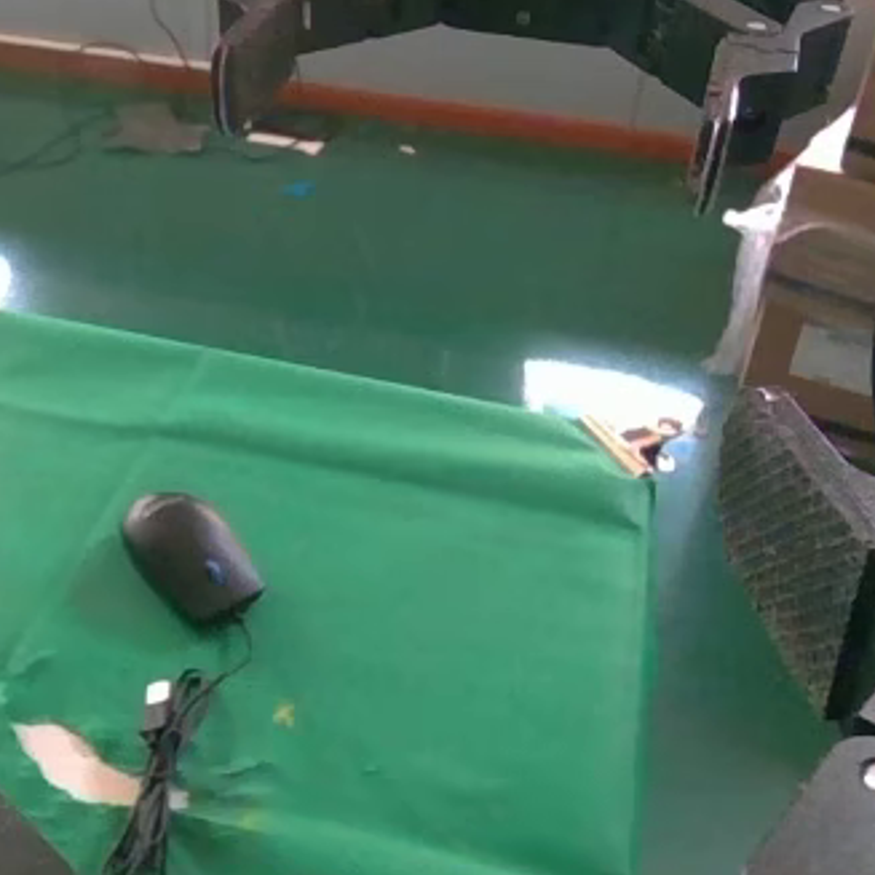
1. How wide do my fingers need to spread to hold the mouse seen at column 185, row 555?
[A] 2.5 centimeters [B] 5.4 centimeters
B
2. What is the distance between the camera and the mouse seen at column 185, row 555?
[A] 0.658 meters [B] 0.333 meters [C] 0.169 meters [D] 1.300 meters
A
